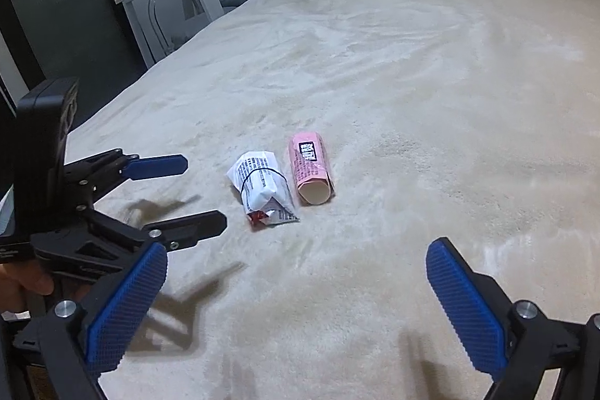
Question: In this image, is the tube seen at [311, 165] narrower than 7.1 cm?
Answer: Yes.

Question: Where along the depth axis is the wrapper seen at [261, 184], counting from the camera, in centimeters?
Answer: Around 24.2 cm.

